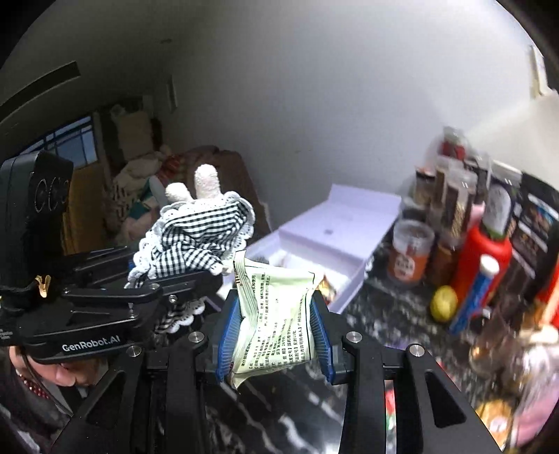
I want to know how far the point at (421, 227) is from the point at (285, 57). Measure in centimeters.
Approx. 73.0 centimeters
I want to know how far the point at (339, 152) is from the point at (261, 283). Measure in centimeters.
Approx. 63.7 centimeters
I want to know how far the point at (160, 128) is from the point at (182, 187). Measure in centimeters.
Approx. 295.1 centimeters
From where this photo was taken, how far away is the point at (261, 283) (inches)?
Approx. 4.3 inches
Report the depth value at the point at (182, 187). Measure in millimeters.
Approx. 151 millimeters
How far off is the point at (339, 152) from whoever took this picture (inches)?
Approx. 24.8 inches
